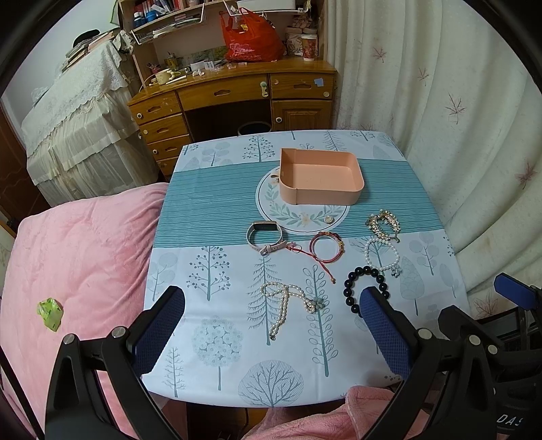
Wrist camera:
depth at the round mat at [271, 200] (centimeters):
44.0
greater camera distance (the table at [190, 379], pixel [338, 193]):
pixel [338, 193]
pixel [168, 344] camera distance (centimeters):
29.5
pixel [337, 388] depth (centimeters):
24.2
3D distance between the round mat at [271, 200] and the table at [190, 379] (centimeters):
38.4
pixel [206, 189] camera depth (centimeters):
47.3
